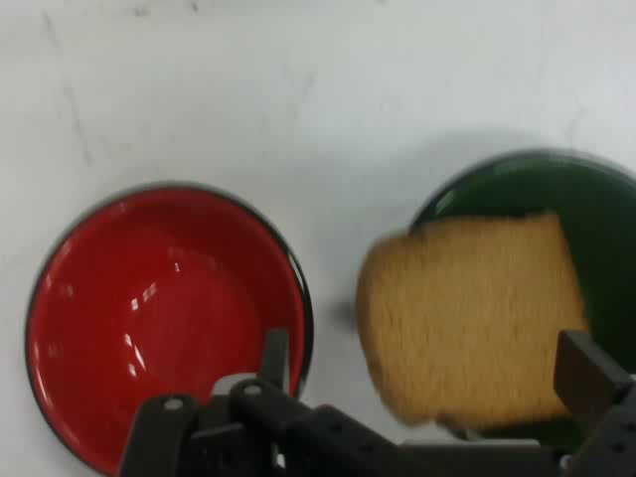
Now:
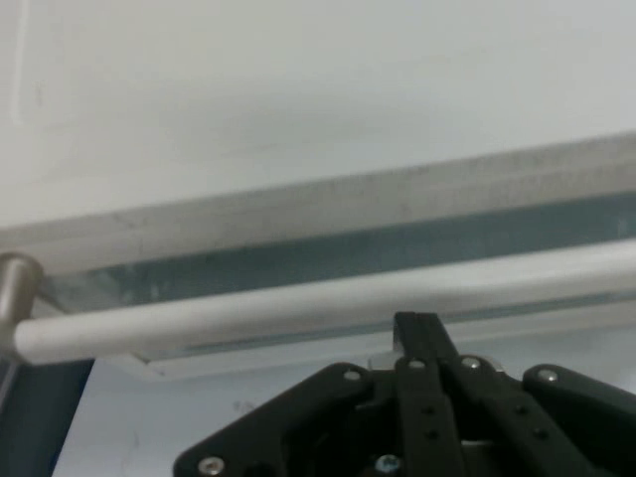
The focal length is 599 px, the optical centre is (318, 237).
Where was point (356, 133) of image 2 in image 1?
out of view
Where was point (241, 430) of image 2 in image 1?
on the gripper
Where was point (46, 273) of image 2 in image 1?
out of view
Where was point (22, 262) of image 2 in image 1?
out of view
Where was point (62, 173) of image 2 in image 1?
out of view
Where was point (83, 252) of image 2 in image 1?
out of view
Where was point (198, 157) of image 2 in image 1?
out of view
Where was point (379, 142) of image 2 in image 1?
out of view
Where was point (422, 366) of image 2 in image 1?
on the gripper
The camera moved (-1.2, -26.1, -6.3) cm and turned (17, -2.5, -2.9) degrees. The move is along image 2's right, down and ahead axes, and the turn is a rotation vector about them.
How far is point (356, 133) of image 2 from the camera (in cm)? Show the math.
Match in image 1: out of view, so can't triangulate
Estimated depth ≈ 26.6 cm
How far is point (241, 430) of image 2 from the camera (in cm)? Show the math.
Match in image 1: it moves with the camera, so can't triangulate
Estimated depth ≈ 11.2 cm
